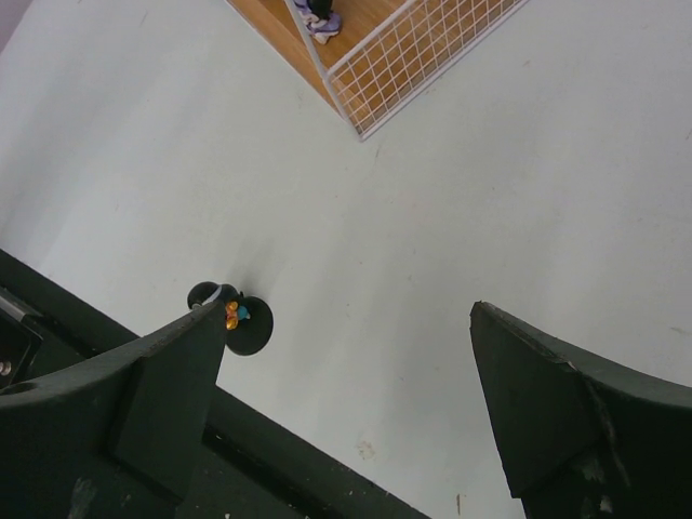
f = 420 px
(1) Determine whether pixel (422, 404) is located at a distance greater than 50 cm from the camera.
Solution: No.
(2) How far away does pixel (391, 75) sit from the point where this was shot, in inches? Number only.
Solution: 12.8
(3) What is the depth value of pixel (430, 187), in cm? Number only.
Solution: 31.6
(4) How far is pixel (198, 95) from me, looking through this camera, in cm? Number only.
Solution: 42.7
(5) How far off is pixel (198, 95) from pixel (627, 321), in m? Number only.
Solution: 0.419
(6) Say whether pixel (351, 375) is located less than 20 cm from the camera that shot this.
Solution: No.
